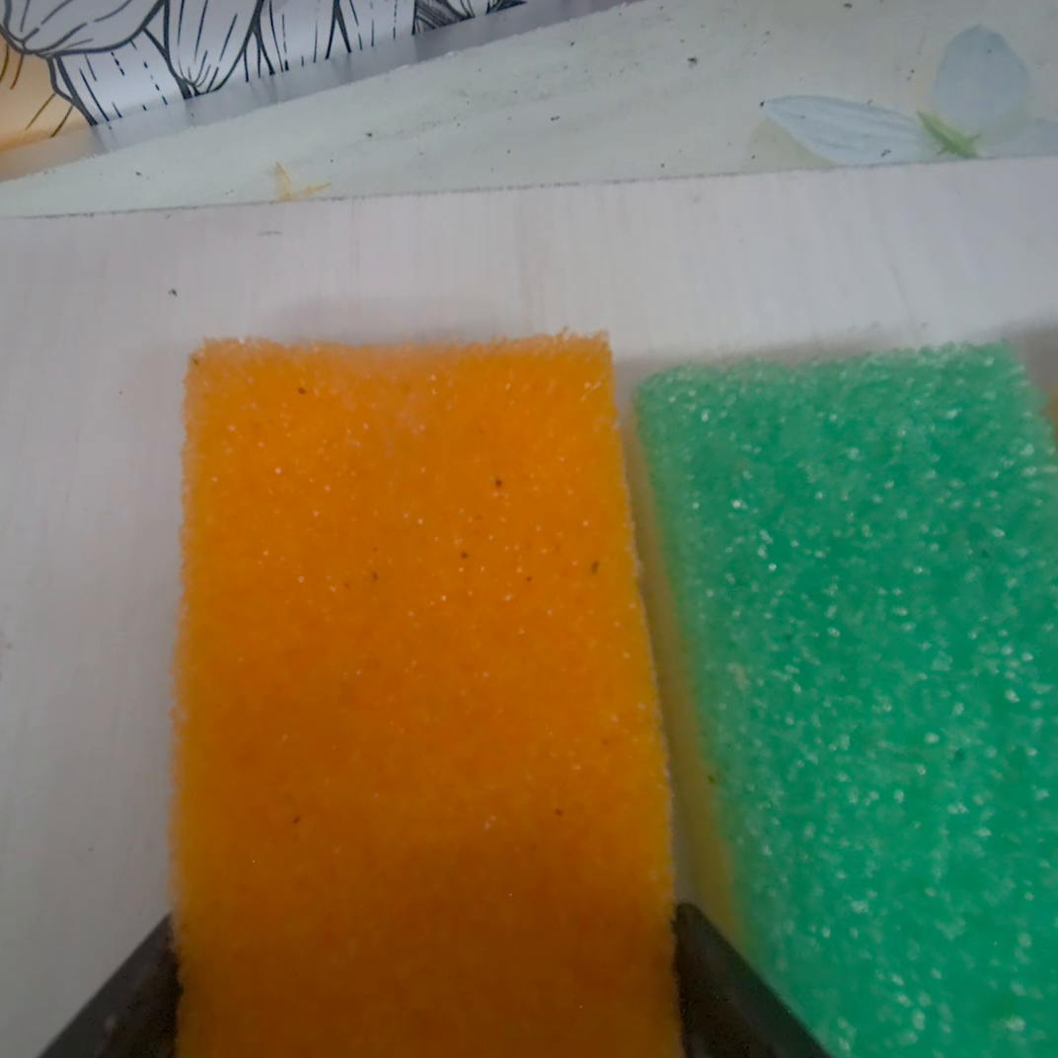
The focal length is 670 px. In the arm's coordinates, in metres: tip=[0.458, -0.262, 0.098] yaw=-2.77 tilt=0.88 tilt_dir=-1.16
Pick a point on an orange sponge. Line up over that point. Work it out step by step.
Orange sponge: at (411, 634)
Where the gripper would land: (429, 955)
Error right in the image ≈ -0.002 m
Error up in the image ≈ 0.039 m
Image right, in the arm's axes = (cos(yaw), sin(yaw)) = (cos(-2.77), sin(-2.77)) = (-0.932, -0.363)
Image up, in the arm's axes = (-sin(yaw), cos(yaw)) = (0.363, -0.932)
Move = error right × image right + error up × image up = -0.002 × (-0.932, -0.363) + 0.039 × (0.363, -0.932) = (0.016, -0.036) m
New position = tip + move = (0.458, -0.262) + (0.016, -0.036) = (0.474, -0.298) m
Distance to move = √(0.016² + (-0.036)²) = 0.039 m
Already lined up (within 0.02 m)? 0.039 ≥ 0.02, so no
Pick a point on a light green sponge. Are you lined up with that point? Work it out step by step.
Light green sponge: at (894, 668)
Where the gripper would land: (429, 955)
Error right in the image ≈ 0.071 m
Error up in the image ≈ 0.037 m
Image right, in the arm's axes = (cos(yaw), sin(yaw)) = (cos(-2.77), sin(-2.77)) = (-0.932, -0.363)
Image up, in the arm's axes = (-sin(yaw), cos(yaw)) = (0.363, -0.932)
Move = error right × image right + error up × image up = 0.071 × (-0.932, -0.363) + 0.037 × (0.363, -0.932) = (-0.053, -0.060) m
New position = tip + move = (0.458, -0.262) + (-0.053, -0.060) = (0.405, -0.322) m
Distance to move = √((-0.053)² + (-0.060)²) = 0.080 m
Lined up (within 0.02 m)? 0.080 ≥ 0.02, so no
